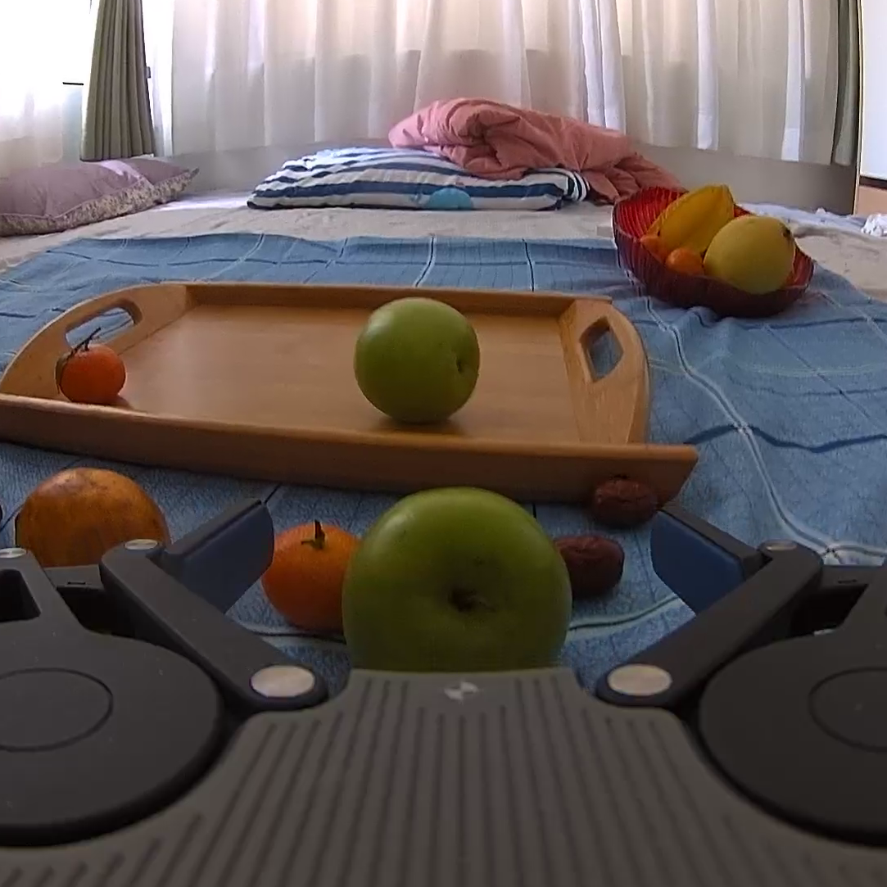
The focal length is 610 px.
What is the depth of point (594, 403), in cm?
29.8
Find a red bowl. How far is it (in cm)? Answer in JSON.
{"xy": [712, 296], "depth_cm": 51.8}
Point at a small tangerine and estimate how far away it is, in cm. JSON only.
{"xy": [310, 576], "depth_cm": 16.4}
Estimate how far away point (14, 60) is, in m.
1.163
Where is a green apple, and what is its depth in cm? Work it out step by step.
Pixel: (417, 359)
Edge pixels: (354, 361), (480, 361)
Apparent span = 480 - 354 = 126 px
Physical span ≈ 5.7 cm
Distance from the camera = focal length · physical span / apparent span = 610 · 5.7 / 126 = 27.6 cm
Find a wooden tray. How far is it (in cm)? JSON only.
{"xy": [258, 337], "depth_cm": 41.2}
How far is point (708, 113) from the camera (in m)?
1.609
